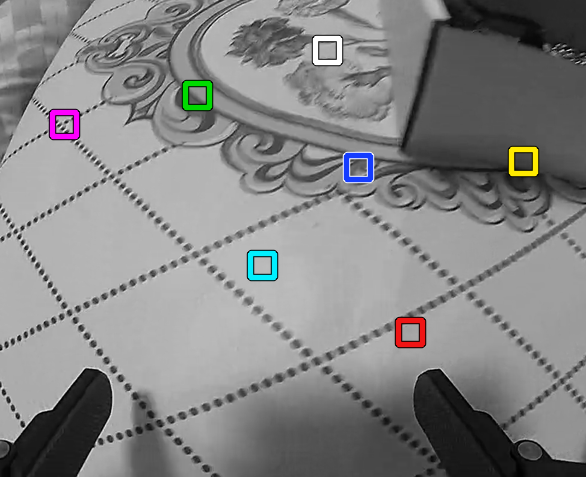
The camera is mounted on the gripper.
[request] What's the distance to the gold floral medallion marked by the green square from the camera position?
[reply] roughly 177 mm
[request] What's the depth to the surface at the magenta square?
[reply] roughly 178 mm
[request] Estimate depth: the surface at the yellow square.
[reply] roughly 144 mm
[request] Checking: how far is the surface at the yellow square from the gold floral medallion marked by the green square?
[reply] roughly 163 mm
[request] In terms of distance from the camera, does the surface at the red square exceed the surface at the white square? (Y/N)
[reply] N
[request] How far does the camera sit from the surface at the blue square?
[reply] roughly 156 mm
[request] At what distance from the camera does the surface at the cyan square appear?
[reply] roughly 141 mm
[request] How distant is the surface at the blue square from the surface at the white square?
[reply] roughly 79 mm
